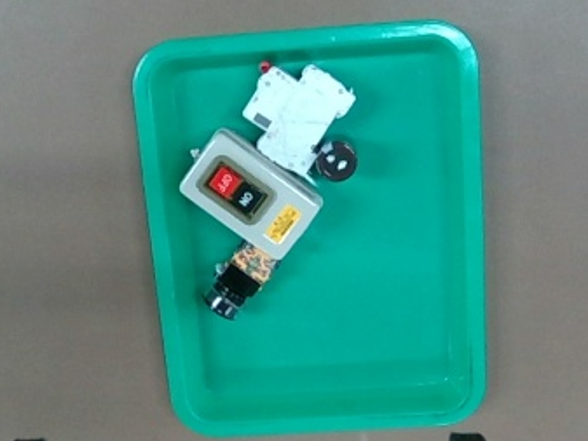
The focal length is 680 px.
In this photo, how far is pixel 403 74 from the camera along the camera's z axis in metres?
0.53

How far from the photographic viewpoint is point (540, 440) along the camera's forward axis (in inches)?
23.74

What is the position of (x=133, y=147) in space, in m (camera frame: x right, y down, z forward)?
(-0.131, -0.060, 0.552)

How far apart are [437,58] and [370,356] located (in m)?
0.26

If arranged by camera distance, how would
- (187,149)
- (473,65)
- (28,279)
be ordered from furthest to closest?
1. (28,279)
2. (187,149)
3. (473,65)

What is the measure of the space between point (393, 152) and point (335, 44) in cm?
9.9

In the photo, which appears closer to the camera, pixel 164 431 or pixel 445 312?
pixel 445 312

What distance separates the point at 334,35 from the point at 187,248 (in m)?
0.21

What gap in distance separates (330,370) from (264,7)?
1.015 feet

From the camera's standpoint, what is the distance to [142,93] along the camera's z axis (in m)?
0.51

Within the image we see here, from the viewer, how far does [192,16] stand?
1.721 feet

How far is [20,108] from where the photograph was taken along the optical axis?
0.55 metres

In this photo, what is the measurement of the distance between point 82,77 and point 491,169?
338 millimetres

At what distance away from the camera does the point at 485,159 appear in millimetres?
544

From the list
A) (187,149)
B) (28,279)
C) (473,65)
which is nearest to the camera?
(473,65)

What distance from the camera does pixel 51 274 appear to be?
581mm

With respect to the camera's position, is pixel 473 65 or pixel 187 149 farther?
pixel 187 149

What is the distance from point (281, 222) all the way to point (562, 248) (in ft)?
0.78

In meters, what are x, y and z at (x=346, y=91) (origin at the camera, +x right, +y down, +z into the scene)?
(0.039, -0.097, 0.503)

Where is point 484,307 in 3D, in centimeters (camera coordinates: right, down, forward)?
(15.4, 7.0, 54.8)

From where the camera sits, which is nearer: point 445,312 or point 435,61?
point 435,61

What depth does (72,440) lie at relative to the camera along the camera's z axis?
619mm

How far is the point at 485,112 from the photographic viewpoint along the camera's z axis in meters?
0.54
